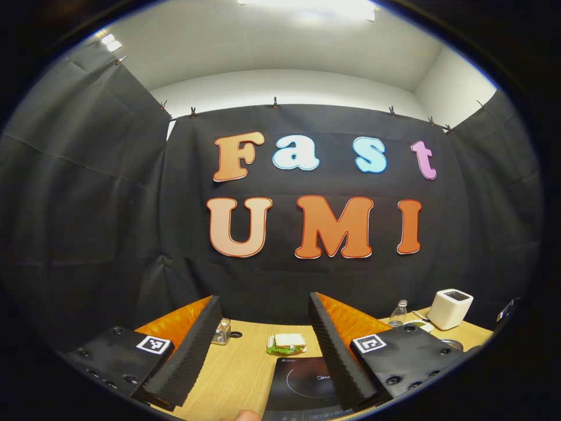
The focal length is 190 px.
(1) Work out how far the point at (243,113) is from the camera's viewpoint.
Solution: 111.1 cm.
(2) What's the depth to the point at (176,326)?
Solution: 8.0 cm.
(3) Is it the point at (249,317) or the point at (170,118) that's closer to the camera?
Solution: The point at (249,317).
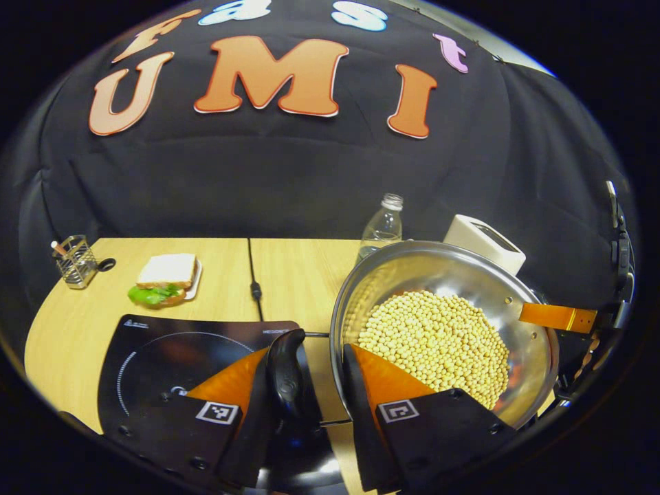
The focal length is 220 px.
(4) Work out how far the point at (224,208) is from the camera's viewpoint.
Solution: 53.6 cm.
(5) What's the depth to the sandwich plate @ (168,278)?
Solution: 30.7 cm.
(6) Is it the point at (430,212) or the point at (124,215) that's closer to the camera?
Solution: The point at (124,215).
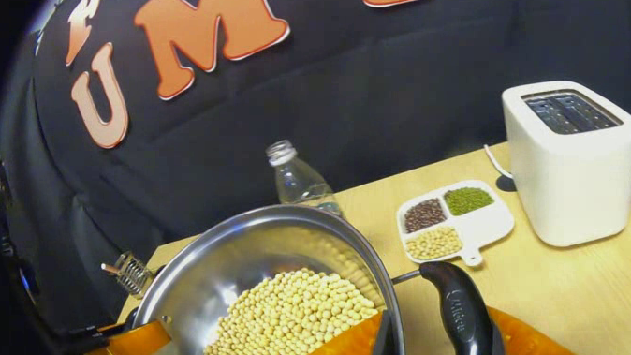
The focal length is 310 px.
(7) Work out how far the pot @ (223,267) is from the camera's viewpoint.
Solution: 27.0 cm.
(8) What's the depth to the plastic bottle @ (294,179)?
Solution: 32.9 cm.
(9) Is it the point at (611,249) or the point at (453,194) that's closer to the camera?
Solution: The point at (611,249).
